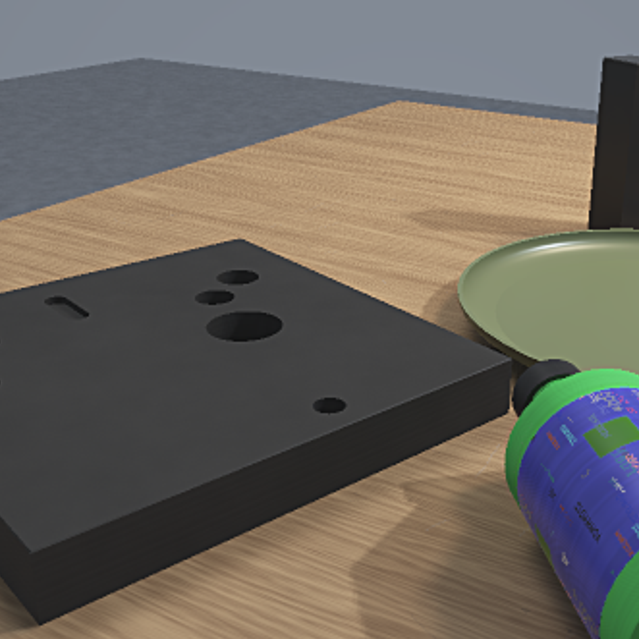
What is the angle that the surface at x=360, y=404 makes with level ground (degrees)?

approximately 0 deg

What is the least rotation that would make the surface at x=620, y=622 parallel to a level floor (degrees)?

approximately 76 deg

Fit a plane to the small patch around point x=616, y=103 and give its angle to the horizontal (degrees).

approximately 90 deg

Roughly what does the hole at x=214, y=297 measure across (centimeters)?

approximately 2 centimetres

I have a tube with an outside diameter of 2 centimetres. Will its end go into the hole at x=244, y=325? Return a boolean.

true

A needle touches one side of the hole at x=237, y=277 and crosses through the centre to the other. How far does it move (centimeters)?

approximately 2 centimetres

